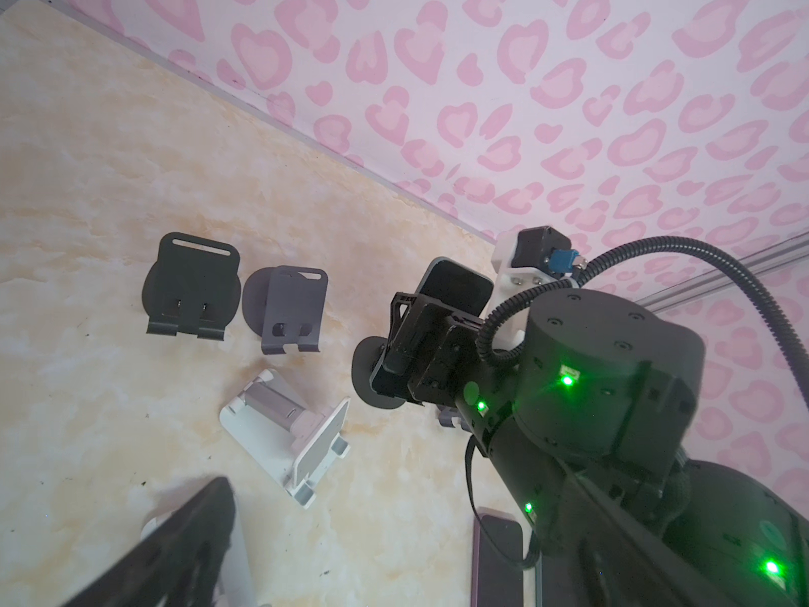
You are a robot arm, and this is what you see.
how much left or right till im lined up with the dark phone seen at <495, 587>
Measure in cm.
11.5 cm right
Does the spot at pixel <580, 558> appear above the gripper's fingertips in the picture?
no
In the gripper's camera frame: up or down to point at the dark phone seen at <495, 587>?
down
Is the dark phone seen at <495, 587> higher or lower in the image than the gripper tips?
lower
